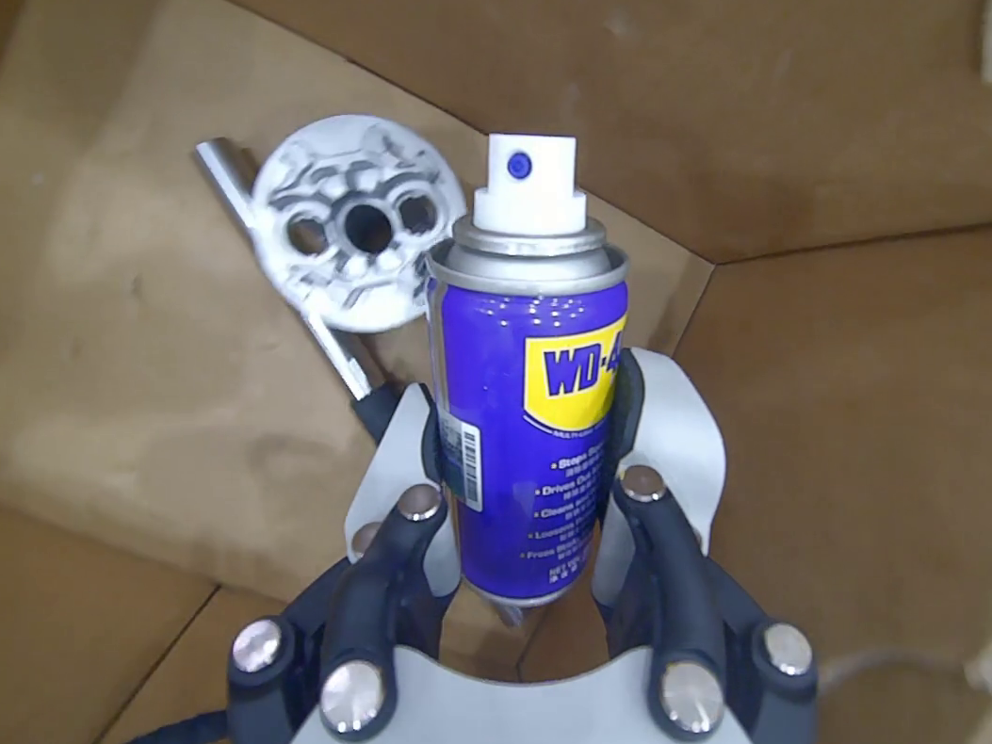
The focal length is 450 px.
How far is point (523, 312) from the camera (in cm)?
8.4
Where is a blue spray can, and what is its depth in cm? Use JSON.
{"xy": [528, 340], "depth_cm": 8.6}
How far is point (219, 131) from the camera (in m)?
0.159
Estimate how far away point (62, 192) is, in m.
0.153
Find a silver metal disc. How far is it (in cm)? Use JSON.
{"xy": [353, 222], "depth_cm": 13.1}
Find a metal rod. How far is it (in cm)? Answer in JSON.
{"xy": [224, 177], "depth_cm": 15.2}
